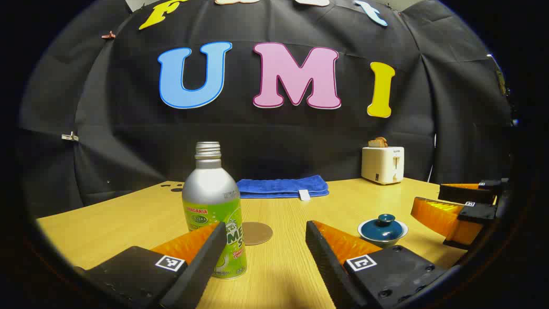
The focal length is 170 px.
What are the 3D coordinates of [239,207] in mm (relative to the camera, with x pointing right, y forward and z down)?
(-35, 161, 62)

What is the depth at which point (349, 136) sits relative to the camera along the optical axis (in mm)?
640

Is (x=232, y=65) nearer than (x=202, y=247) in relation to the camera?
No

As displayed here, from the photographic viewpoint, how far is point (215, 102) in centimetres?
55.0

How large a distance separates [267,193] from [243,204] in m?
0.101

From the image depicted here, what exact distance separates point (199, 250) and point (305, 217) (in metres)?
0.313

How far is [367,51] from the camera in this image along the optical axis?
0.527m

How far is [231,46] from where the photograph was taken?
490 mm

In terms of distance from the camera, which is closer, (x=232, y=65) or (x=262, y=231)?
(x=262, y=231)

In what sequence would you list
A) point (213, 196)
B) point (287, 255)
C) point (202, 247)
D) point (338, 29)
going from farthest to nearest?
point (338, 29), point (287, 255), point (213, 196), point (202, 247)

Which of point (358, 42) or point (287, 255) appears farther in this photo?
point (358, 42)

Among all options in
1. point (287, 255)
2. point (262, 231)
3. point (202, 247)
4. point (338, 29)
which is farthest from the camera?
point (338, 29)

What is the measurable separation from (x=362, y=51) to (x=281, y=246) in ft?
2.739

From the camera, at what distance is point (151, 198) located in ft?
1.379

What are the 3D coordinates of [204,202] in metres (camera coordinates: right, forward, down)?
(-0.061, 0.132, 0.049)

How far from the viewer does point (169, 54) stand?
1.518ft

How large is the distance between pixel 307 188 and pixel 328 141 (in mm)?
231

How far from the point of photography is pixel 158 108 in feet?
1.718

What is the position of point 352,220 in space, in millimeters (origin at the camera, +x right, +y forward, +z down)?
(174, 318, 168)

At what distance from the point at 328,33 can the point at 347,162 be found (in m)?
0.640

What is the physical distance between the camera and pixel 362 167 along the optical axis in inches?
26.71

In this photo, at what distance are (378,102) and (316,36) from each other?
0.410m

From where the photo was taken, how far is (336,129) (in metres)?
0.625
